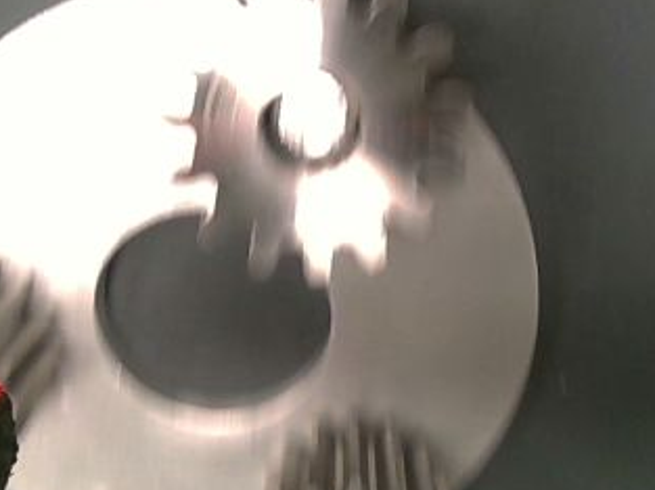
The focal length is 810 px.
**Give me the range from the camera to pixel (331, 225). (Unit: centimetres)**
About 13.3 centimetres

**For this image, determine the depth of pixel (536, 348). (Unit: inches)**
About 7.3 inches

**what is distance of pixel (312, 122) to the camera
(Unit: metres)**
About 0.132 metres

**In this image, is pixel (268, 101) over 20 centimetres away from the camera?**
Nope

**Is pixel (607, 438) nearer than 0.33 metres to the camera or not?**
Yep

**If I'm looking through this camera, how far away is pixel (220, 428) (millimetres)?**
About 183 millimetres

